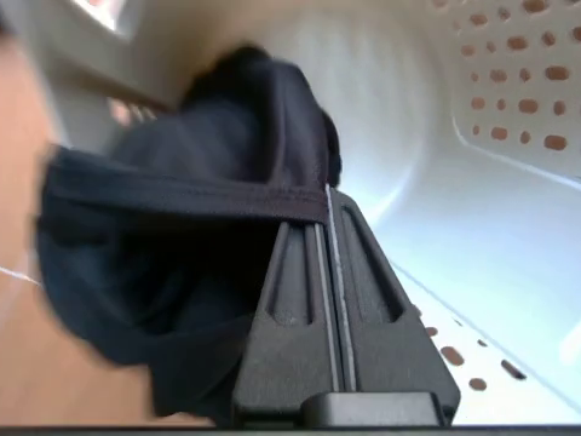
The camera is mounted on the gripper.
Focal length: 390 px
closer to camera: the spot at (470, 346) or the spot at (293, 32)? Answer: The spot at (470, 346)
the depth at the spot at (22, 142) (inches)? Answer: 16.2 inches
Which lies at a shorter distance from the camera: the spot at (501, 327) or the spot at (373, 72)? Answer: The spot at (501, 327)
What's the z-distance of the spot at (492, 417) from the camera (inches)? Answer: 10.9 inches
Work out how far the spot at (533, 326) is from the camera's viewpoint. Give it in inches. Answer: 12.6 inches
